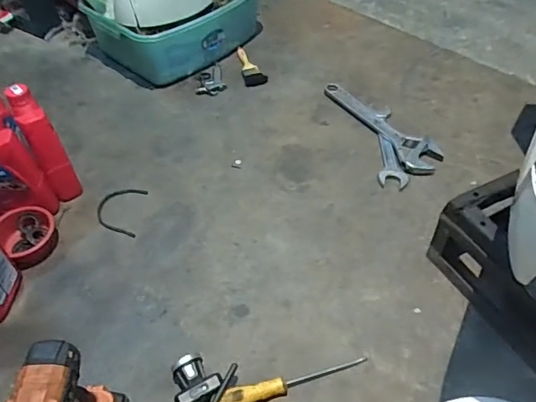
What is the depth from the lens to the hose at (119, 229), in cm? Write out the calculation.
Edge pixels: (132, 189), (119, 233)
True span parallel to the image plane ≈ 9.6 cm
Span in pixels = √((132 − 119)² + (233 − 189)²) = 46 px
Focal length ≈ 470 px
Depth = focal length × true span / span in pixels = 470 × 9.6 / 46 = 98.1 cm
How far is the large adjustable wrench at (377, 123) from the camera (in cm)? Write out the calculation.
Edge pixels: (335, 83), (430, 174)
True span parallel to the image plane ≈ 31.9 cm
Span in pixels = √((430 − 335)² + (174 − 83)²) = 132 px
Depth = focal length × true span / span in pixels = 470 × 31.9 / 132 = 113.6 cm
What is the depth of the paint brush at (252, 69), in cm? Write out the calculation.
Edge pixels: (237, 48), (267, 82)
True span parallel to the image plane ≈ 12.6 cm
Span in pixels = √((267 − 237)² + (82 − 48)²) = 45 px
Depth = focal length × true span / span in pixels = 470 × 12.6 / 45 = 131.6 cm
